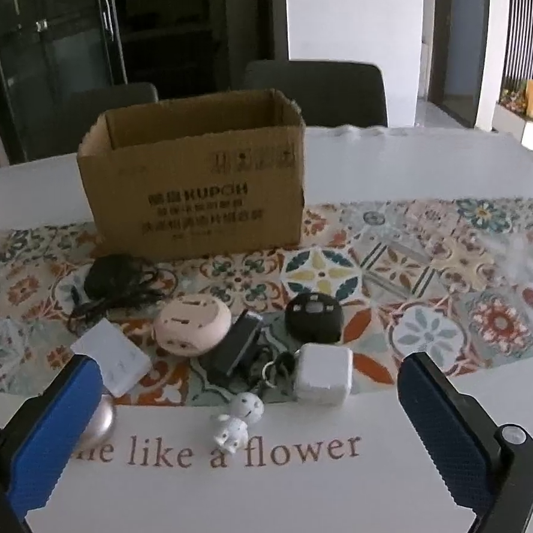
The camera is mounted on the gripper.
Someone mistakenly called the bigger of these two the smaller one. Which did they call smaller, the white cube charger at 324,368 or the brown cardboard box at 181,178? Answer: The brown cardboard box.
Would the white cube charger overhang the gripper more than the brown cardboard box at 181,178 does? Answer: No.
